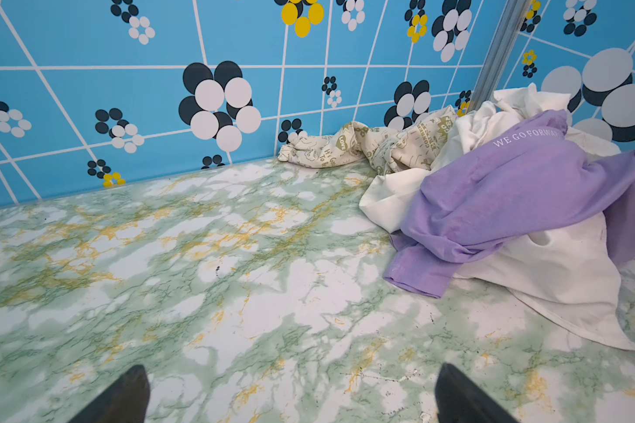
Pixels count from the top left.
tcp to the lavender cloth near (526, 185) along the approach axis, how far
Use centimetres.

Approx. 26.4 centimetres

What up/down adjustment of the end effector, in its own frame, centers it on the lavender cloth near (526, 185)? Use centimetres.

Down: 4.4 centimetres

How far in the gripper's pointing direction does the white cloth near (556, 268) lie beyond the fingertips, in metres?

Approx. 0.214 metres

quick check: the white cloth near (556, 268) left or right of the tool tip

Right

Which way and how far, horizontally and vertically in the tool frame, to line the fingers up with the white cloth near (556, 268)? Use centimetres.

Right: 31.6 centimetres, down: 12.4 centimetres

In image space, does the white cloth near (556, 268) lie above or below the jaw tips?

Above

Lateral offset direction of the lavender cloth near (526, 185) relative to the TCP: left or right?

Right

